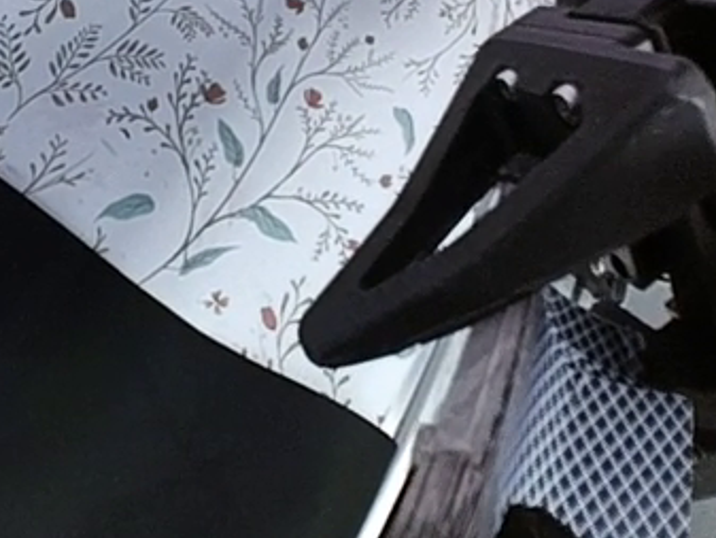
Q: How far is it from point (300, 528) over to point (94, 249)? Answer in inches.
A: 5.7 in
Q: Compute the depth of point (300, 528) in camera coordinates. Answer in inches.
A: 11.5 in
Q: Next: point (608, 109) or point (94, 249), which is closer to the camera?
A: point (608, 109)
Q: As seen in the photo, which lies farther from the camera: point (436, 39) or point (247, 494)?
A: point (436, 39)
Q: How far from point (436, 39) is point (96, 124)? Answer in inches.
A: 8.9 in
